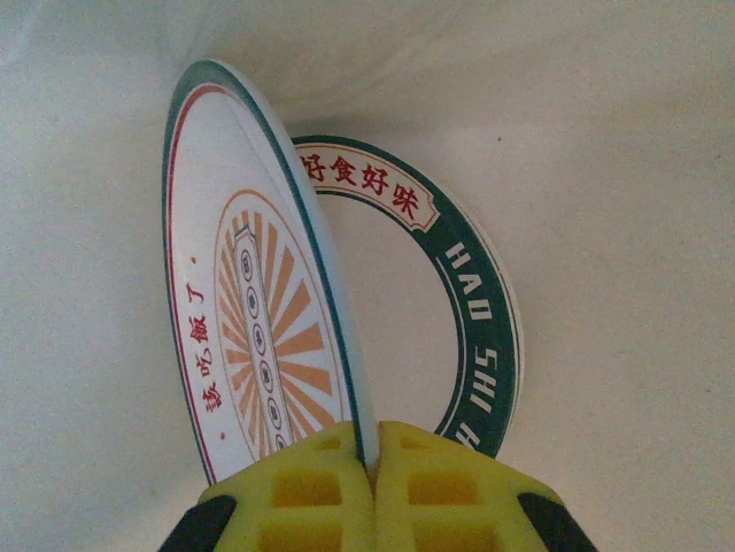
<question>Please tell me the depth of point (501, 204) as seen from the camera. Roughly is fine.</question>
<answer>About 19 cm.</answer>
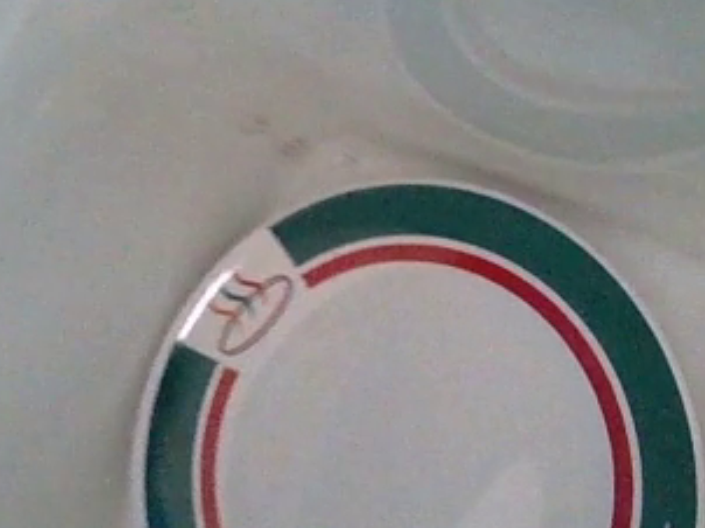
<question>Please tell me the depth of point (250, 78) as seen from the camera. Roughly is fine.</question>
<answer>About 27 cm.</answer>
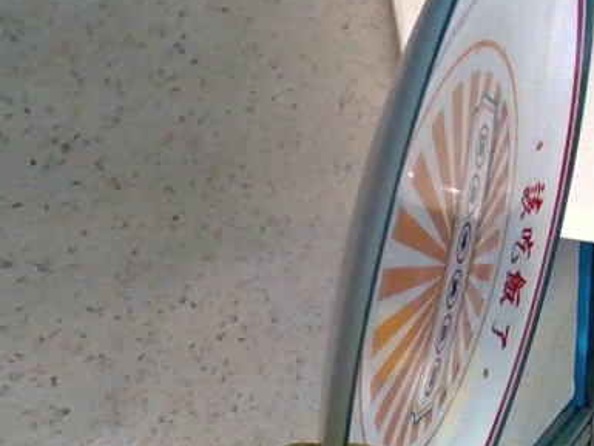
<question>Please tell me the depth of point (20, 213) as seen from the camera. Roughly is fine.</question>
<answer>About 18 cm.</answer>
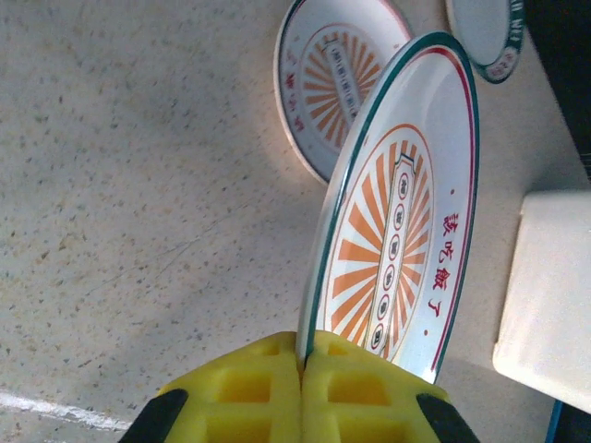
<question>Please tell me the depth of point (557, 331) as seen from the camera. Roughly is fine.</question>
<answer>About 46 cm.</answer>
